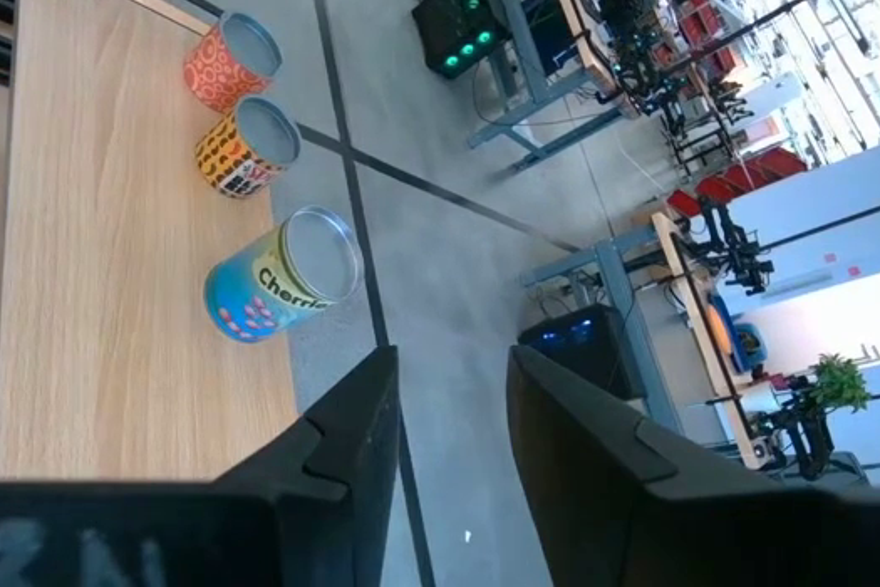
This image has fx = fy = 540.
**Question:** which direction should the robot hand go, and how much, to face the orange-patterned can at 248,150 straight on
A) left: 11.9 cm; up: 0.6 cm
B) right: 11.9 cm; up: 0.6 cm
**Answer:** A

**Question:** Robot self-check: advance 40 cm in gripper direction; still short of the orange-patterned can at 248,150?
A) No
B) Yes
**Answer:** A

